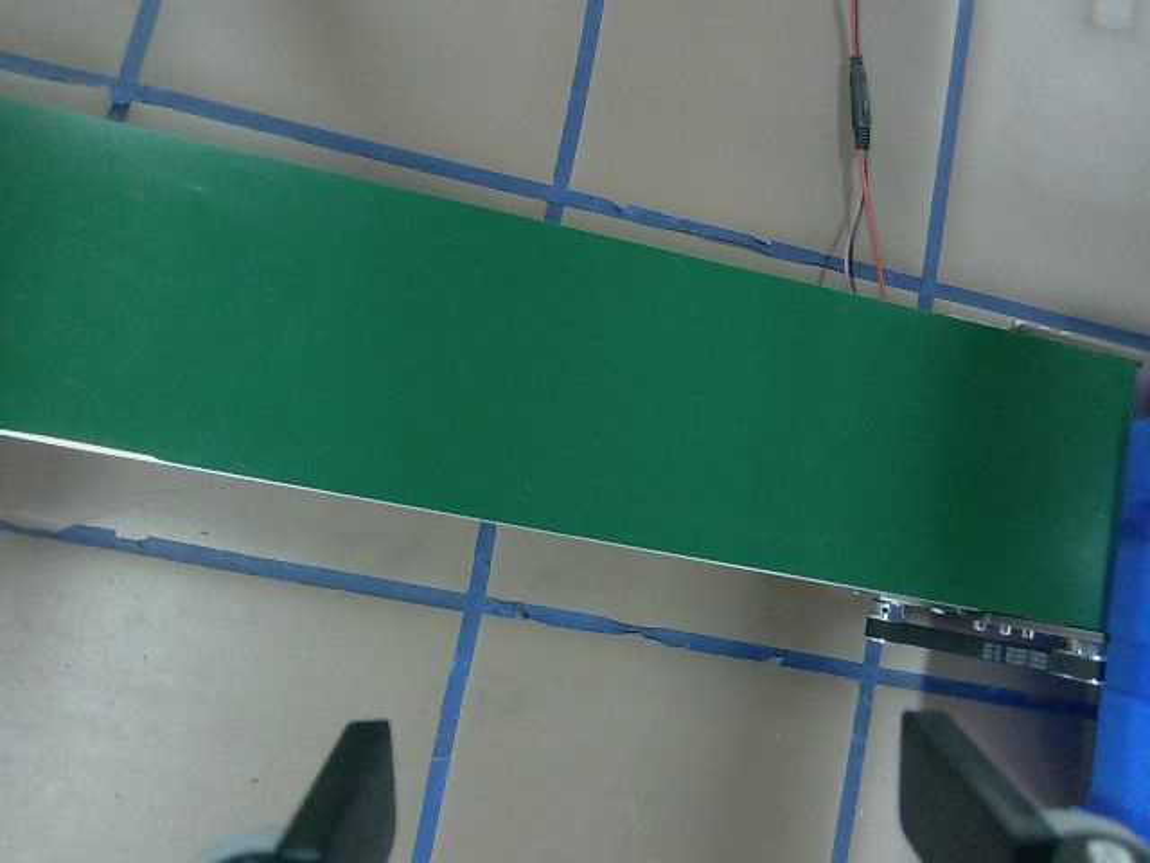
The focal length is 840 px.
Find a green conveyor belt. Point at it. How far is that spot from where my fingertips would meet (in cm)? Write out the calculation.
Where the fingertips would meet: pixel (640, 732), depth ≈ 16.0 cm
Green conveyor belt: pixel (218, 310), depth ≈ 38.7 cm
Forward = object depth - fingertip depth = 38.7 - 16.0 = 22.7 cm
Right of the fingertips ≈ -17.9 cm
Down from the fingertips ≈ -11.4 cm
Straight-line distance = sqrt(forward^2 + right^2 + down^2) = sqrt(22.7^2 + (-17.9)^2 + (-11.4)^2) = 31.1 cm
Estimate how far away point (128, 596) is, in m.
0.438
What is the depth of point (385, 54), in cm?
47.6
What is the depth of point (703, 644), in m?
0.483
